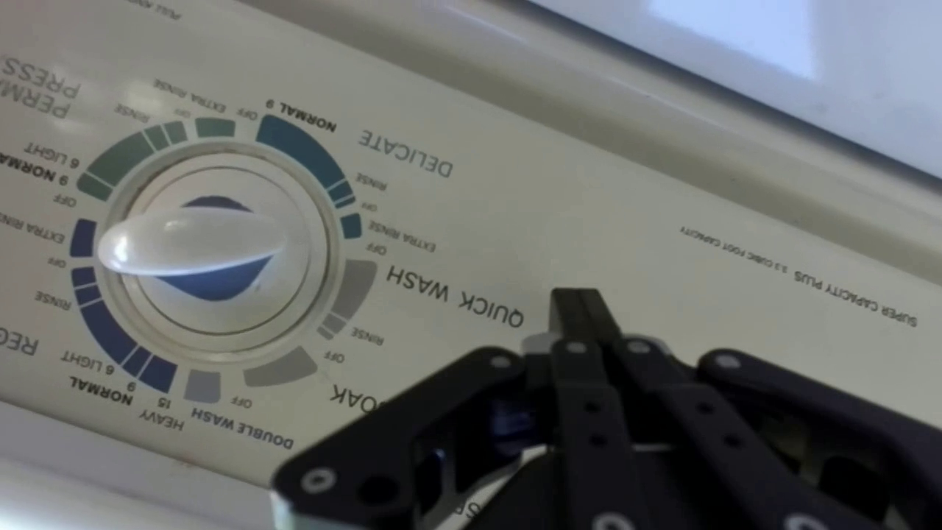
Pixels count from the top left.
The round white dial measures 0.018 metres across.
